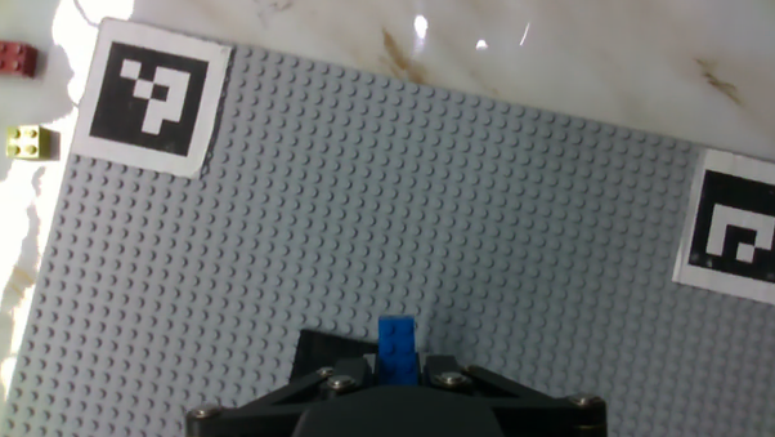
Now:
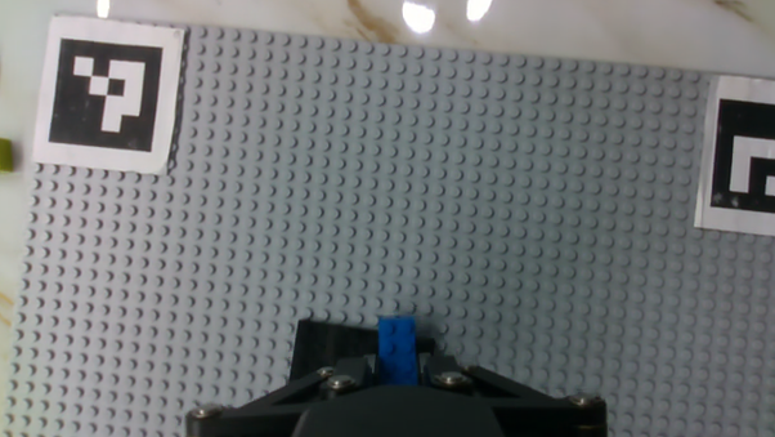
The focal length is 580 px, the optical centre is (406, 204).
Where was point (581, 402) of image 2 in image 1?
on the gripper
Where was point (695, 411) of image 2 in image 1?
out of view
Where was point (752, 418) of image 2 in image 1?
out of view
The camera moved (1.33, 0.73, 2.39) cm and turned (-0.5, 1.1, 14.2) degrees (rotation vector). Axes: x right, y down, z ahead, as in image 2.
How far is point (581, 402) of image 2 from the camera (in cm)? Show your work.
In image 1: it moves with the camera, so can't triangulate
Depth ≈ 12.5 cm
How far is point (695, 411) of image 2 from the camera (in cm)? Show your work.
In image 1: out of view, so can't triangulate
Depth ≈ 26.4 cm
